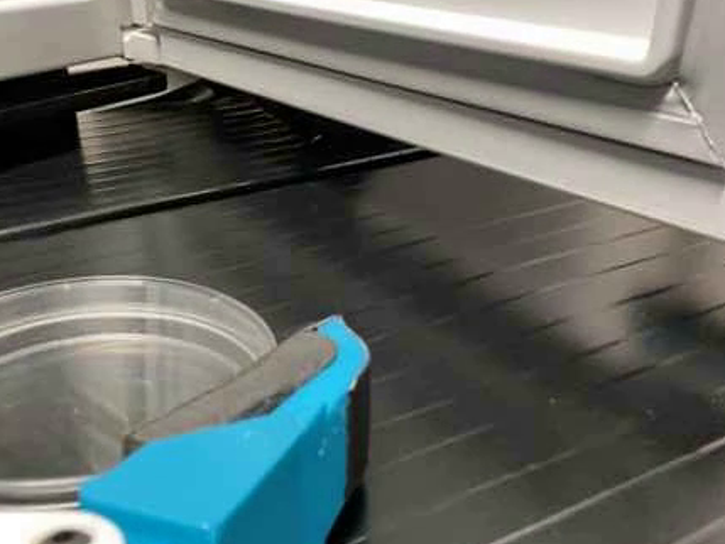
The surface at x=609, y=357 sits 21.9 cm from the camera.
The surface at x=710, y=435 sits 19.0 cm from the camera.
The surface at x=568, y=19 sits 22.0 cm from the camera.
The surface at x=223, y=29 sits 35.2 cm from the camera.
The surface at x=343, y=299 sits 24.8 cm from the camera.
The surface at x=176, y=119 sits 43.8 cm from the camera.
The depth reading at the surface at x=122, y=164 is 37.0 cm.
